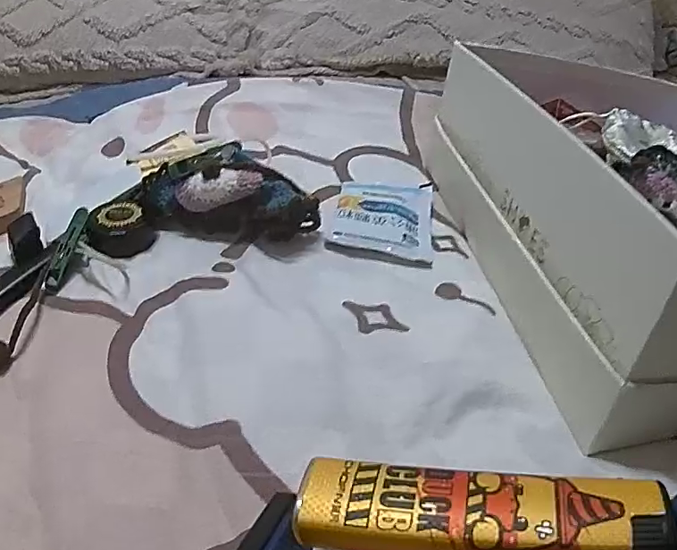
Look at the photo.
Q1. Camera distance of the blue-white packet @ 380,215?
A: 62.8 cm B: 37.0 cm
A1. B

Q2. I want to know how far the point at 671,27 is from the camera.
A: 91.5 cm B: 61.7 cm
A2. A

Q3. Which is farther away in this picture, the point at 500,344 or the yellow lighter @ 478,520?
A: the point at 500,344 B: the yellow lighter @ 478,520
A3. A

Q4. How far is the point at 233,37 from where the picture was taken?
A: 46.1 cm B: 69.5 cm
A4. B

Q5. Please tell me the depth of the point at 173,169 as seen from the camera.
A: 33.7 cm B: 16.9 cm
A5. A

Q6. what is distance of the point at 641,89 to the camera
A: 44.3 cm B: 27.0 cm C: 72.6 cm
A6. A

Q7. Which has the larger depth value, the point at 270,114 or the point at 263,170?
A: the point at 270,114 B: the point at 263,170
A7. A

